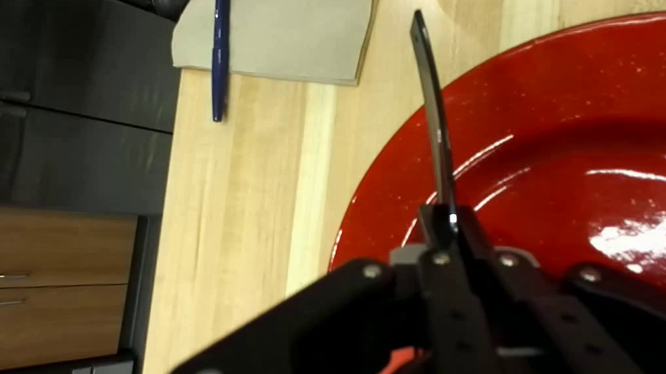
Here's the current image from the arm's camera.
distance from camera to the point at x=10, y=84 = 6.4 feet
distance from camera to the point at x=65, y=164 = 6.9 feet
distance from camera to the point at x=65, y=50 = 6.9 feet
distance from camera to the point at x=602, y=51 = 0.6 feet
